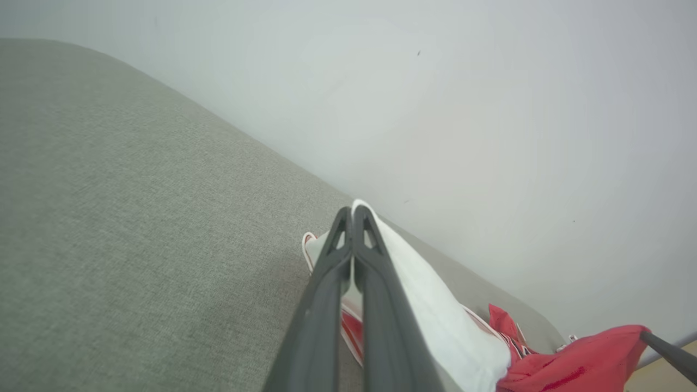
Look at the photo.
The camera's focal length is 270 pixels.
Q: Along the viewing direction, how far away is the spot at [194, 237]?
A: 200 mm
Q: Any idea how far the spot at [584, 129] is from the spot at [194, 237]?
A: 738 mm
Q: Could you check which is nearer to the camera, the spot at [334, 275] or the spot at [584, 129]?
A: the spot at [334, 275]
Q: How far back is the spot at [360, 134] relative to the spot at [91, 262], as seen by the camera?
A: 391 mm
Q: I want to know how far the spot at [201, 124] is from the camera.
A: 328 mm
Q: In this picture, how far from the camera is the spot at [179, 125]?
A: 299 mm
Q: Length of the straight line joining the spot at [334, 275] and the spot at [179, 125]?
A: 318 mm
